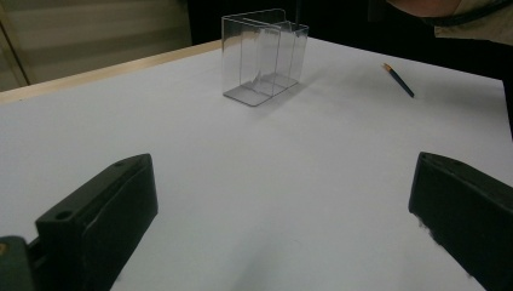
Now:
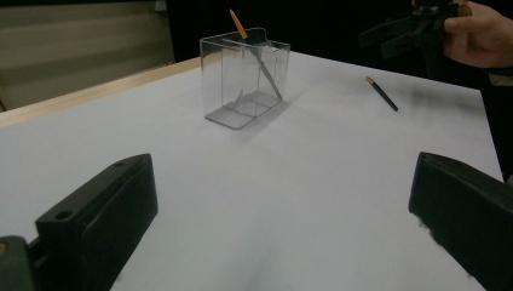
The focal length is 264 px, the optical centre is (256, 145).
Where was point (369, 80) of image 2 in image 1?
[387, 67]
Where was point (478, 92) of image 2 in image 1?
[500, 83]
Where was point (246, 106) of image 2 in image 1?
[263, 86]
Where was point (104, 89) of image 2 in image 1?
[127, 66]
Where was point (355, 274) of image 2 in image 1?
[360, 241]
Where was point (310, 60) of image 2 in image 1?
[328, 45]
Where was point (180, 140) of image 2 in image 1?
[199, 115]
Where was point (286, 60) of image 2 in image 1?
[304, 42]
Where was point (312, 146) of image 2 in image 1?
[326, 126]
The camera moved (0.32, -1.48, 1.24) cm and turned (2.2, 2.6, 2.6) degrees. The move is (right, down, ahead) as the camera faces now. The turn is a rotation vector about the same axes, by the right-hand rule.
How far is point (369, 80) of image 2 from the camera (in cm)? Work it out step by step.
Match in image 1: (387, 67)
Lens distortion: small
With the camera's turn undone = (387, 67) rotated by (-2.2, -2.6, -2.6) degrees = (368, 74)
Parallax in y = 74 − 80 = -6 px, too small to triangulate
Estimated depth ≈ 51.8 cm
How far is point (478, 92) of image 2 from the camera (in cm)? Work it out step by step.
Match in image 1: (500, 83)
Lens distortion: small
With the camera's turn undone = (500, 83) rotated by (-2.2, -2.6, -2.6) degrees = (474, 86)
Parallax in y = 86 − 92 = -6 px, too small to triangulate
Estimated depth ≈ 51.2 cm
